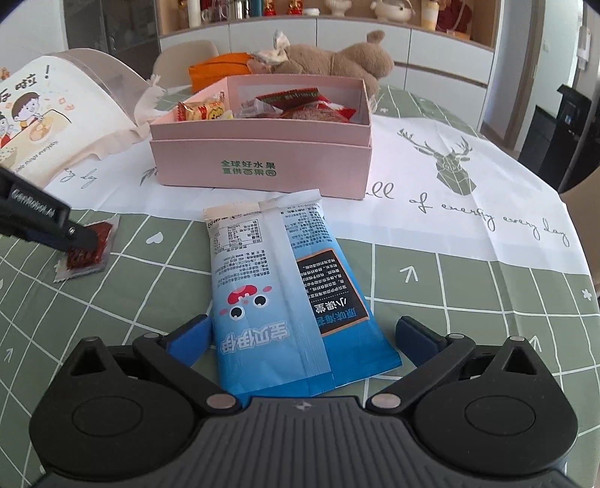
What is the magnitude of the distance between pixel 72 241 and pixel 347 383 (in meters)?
0.204

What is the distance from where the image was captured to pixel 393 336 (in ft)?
0.494

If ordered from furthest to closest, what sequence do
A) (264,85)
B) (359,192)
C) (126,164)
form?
(264,85)
(126,164)
(359,192)

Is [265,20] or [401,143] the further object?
[265,20]

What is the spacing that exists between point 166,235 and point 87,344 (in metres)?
0.154

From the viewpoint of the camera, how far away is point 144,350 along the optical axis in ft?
0.242

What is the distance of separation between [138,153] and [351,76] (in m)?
0.377

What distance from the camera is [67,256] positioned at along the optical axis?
0.184m

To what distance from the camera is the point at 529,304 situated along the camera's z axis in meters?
0.159

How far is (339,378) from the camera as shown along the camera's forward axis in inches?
5.09

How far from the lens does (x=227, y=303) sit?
15.1 cm

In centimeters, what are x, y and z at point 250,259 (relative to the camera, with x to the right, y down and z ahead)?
(-3.2, 0.5, 17.0)

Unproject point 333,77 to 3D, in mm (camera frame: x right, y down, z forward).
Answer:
(42, -236, 324)

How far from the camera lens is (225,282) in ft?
0.524

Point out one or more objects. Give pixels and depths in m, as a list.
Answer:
- pink box [262, 161]: 0.223 m

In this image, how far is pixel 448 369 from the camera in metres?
0.066

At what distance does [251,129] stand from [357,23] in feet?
3.923

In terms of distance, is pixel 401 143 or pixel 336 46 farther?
pixel 336 46
